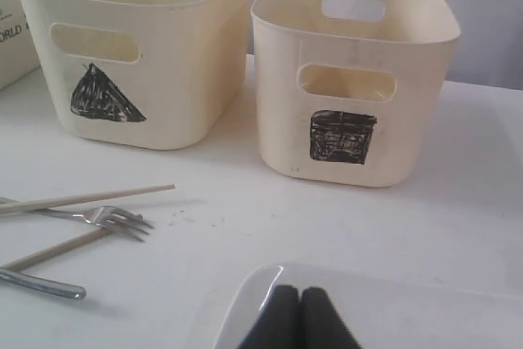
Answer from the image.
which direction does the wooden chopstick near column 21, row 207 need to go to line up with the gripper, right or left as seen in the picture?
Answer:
Right
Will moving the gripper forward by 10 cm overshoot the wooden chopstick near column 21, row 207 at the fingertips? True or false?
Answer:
False
